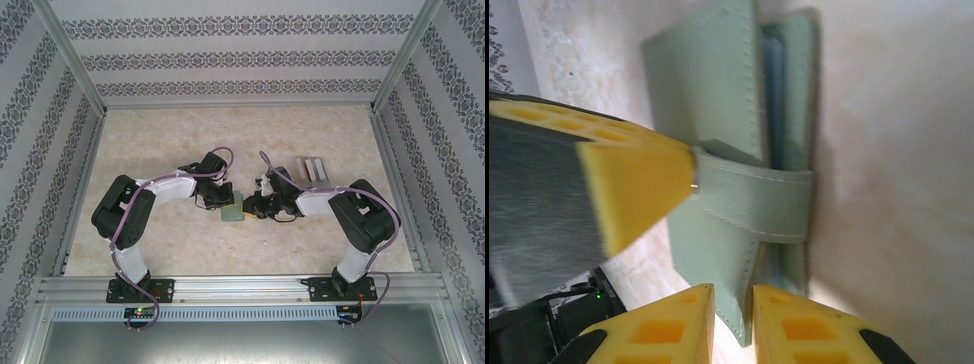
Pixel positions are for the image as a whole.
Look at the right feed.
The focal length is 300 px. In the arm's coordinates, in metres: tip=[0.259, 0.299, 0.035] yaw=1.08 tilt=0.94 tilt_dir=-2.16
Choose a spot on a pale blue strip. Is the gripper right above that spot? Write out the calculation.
Pale blue strip: at (769, 91)
Going straight down, the gripper lands at: (767, 279)
Gap right in the image ≈ -0.008 m
Gap up in the image ≈ 0.062 m
Image right, in the arm's axes = (cos(yaw), sin(yaw)) = (cos(1.08), sin(1.08)) = (0.471, 0.882)
Image up, in the arm's axes = (-sin(yaw), cos(yaw)) = (-0.882, 0.471)
Move = gap right * image right + gap up * image up = -0.008 * (0.471, 0.882) + 0.062 * (-0.882, 0.471) = (-0.058, 0.022) m
Target = tip + move = (0.259, 0.299) + (-0.058, 0.022) = (0.201, 0.321) m
Length of the move = sqrt((-0.058)^2 + 0.022^2) = 0.062 m
Lined up (within 0.02 m)? 0.062 >= 0.02, so no
